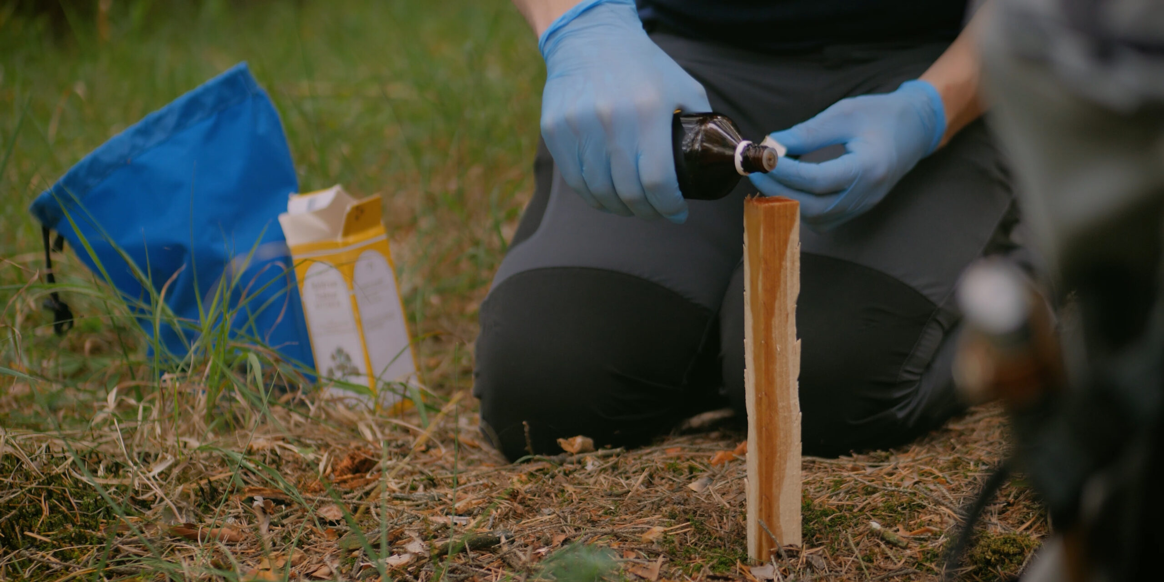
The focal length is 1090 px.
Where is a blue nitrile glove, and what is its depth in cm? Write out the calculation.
Pixel: (864, 157)
Edges: (768, 194), (940, 99)
Span in pixels = √((940 − 768)² + (194 − 99)²) = 196 px
Physical span ≈ 16.9 cm
Distance from the camera = focal length × physical span ÷ span in pixels = 1090 × 16.9 ÷ 196 = 94.0 cm
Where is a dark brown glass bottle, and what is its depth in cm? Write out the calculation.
Pixel: (714, 155)
Edges: (673, 144), (771, 170)
Span in pixels = √((771 − 673)² + (170 − 144)²) = 101 px
Physical span ≈ 7.9 cm
Distance from the camera = focal length × physical span ÷ span in pixels = 1090 × 7.9 ÷ 101 = 85.3 cm
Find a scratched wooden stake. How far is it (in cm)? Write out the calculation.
Pixel: (772, 375)
Edges: (768, 200), (772, 553)
Span in pixels = √((772 − 768)² + (553 − 200)²) = 353 px
Physical span ≈ 25.0 cm
Distance from the camera = focal length × physical span ÷ span in pixels = 1090 × 25.0 ÷ 353 = 77.2 cm
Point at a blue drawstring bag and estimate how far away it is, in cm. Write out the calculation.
Pixel: (191, 219)
Edges: (154, 112), (233, 338)
Span in pixels = √((233 − 154)² + (338 − 112)²) = 239 px
Physical span ≈ 24.7 cm
Distance from the camera = focal length × physical span ÷ span in pixels = 1090 × 24.7 ÷ 239 = 112.6 cm
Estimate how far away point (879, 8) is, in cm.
103.2
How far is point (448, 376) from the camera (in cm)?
124.9
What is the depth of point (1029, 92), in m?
0.523
